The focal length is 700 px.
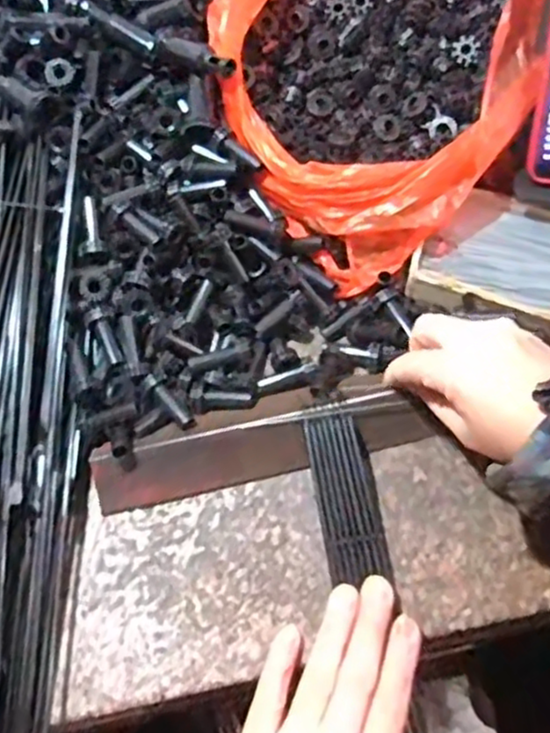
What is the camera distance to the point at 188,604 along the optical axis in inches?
16.01

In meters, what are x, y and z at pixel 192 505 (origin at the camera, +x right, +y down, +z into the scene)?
(-0.048, 0.079, 0.427)

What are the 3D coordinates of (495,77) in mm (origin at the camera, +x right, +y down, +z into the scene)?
(139, -180, 412)

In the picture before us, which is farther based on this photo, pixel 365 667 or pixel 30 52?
pixel 30 52

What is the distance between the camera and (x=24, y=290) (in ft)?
1.37

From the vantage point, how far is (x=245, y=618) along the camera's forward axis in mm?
402

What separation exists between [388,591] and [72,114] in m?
0.35

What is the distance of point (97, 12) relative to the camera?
46.0cm

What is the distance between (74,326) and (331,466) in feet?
0.58

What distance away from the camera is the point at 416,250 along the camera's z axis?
0.45m

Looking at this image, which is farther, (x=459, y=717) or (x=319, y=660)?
(x=459, y=717)

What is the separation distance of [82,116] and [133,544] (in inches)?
10.62

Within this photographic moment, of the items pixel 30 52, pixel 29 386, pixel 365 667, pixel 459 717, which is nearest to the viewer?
pixel 365 667

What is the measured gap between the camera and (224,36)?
0.45 metres

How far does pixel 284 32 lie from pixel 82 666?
421mm

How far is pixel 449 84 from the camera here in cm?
44.6

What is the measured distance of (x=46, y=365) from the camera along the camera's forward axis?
417 mm

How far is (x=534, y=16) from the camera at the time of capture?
1.353 feet

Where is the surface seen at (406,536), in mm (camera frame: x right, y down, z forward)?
(75, 94, 415)

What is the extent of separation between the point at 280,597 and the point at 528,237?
27.6 centimetres

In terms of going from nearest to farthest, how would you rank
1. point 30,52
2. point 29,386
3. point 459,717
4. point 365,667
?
point 365,667 → point 29,386 → point 30,52 → point 459,717

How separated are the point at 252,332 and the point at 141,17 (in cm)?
23.9

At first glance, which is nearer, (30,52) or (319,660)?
(319,660)
